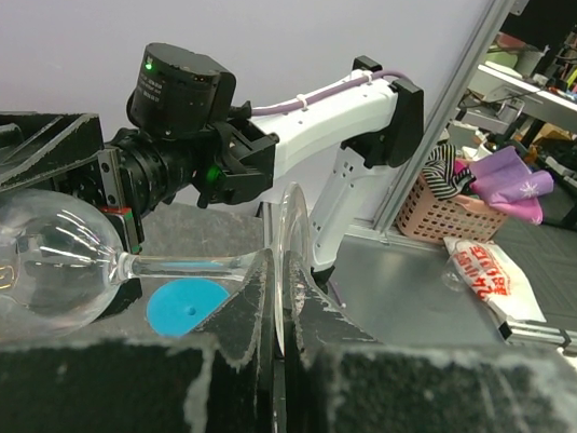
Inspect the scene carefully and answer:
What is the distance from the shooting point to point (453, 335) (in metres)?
0.84

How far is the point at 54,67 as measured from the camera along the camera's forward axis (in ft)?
2.52

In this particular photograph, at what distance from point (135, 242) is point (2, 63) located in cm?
71.4

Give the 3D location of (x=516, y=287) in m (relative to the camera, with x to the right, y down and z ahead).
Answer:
(0.514, 0.161, 0.954)

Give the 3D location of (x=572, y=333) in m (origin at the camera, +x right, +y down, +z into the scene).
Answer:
(0.605, 0.248, 0.903)

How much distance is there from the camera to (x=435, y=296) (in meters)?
0.92

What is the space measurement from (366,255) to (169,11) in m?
0.64

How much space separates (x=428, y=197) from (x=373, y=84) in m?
0.55

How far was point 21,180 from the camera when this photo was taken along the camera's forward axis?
203 mm

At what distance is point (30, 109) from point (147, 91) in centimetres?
67.6

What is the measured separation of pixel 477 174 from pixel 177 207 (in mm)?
720

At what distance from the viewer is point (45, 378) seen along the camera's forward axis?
0.108 ft

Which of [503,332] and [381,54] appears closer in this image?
[381,54]

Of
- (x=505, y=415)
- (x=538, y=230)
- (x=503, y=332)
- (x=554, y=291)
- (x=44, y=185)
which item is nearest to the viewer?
(x=505, y=415)

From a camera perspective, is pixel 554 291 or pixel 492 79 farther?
pixel 554 291

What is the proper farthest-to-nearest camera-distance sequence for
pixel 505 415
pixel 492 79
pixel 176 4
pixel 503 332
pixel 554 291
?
1. pixel 554 291
2. pixel 492 79
3. pixel 503 332
4. pixel 176 4
5. pixel 505 415

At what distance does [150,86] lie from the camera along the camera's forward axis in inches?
11.45

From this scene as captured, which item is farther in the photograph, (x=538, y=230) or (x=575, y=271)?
(x=538, y=230)

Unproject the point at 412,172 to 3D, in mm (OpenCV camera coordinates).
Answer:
(278, -100, 942)

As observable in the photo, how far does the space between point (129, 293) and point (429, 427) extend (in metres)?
0.26

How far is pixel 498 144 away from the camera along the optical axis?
1.47 m

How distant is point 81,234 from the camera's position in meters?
0.25

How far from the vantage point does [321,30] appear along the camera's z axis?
75.8 cm
